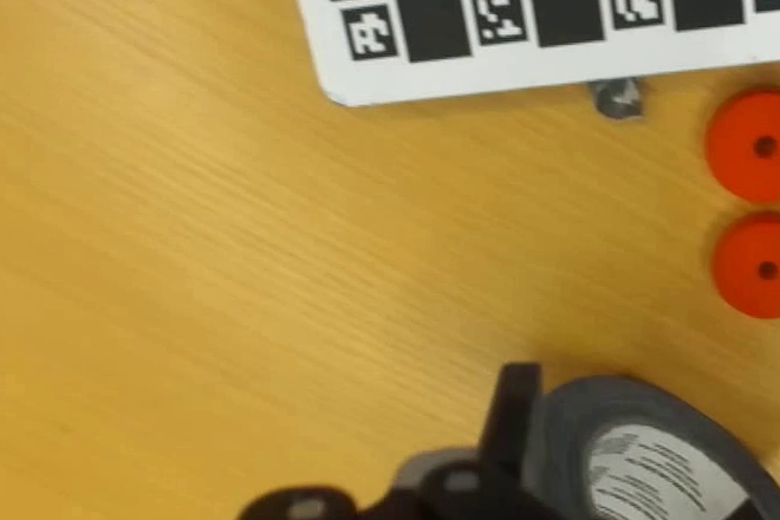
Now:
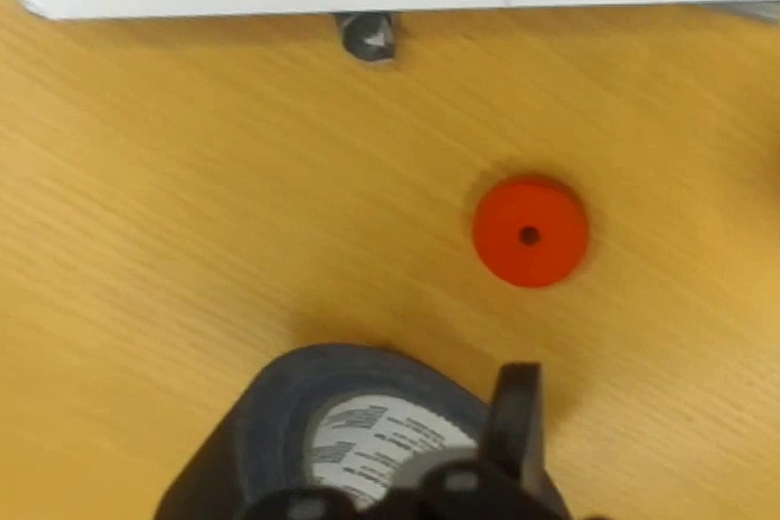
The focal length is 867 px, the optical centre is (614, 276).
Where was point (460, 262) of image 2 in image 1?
[697, 296]
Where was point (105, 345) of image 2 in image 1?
[382, 379]
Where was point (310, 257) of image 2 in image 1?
[559, 296]
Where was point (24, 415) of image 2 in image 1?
[314, 440]
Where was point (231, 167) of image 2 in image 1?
[490, 219]
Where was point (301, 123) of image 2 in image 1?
[553, 177]
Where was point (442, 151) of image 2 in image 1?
[681, 195]
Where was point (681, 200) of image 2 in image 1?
out of view
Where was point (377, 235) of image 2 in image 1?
[620, 274]
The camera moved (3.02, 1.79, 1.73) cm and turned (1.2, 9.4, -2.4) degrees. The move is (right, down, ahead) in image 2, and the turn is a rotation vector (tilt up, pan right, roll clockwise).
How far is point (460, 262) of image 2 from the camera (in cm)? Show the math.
In image 1: (697, 296)
Lens distortion: small
Corrected for the turn = (697, 296) rotated by (-1.2, -9.4, 2.4) degrees = (553, 315)
Parallax in x = 553 - 460 = 93 px
Pixels from centre = 553 - 614 = -61 px
Depth = (focal length * move right - pixels from centre * move ahead) / parallax = (867 * 3.02 - (-61) * 1.73) / 93 = (2618.34 - (-105.53)) / 93 = 2723.87 / 93 = 29.3 cm
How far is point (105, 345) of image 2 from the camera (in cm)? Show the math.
In image 1: (382, 379)
Lens distortion: small
Corrected for the turn = (382, 379) rotated by (-1.2, -9.4, 2.4) degrees = (215, 391)
Parallax in x = 215 - 105 = 110 px
Pixels from centre = 215 - 614 = -399 px
Depth = (focal length * move right - pixels from centre * move ahead) / parallax = (867 * 3.02 - (-399) * 1.73) / 110 = (2618.34 - (-690.27)) / 110 = 3308.61 / 110 = 30.1 cm
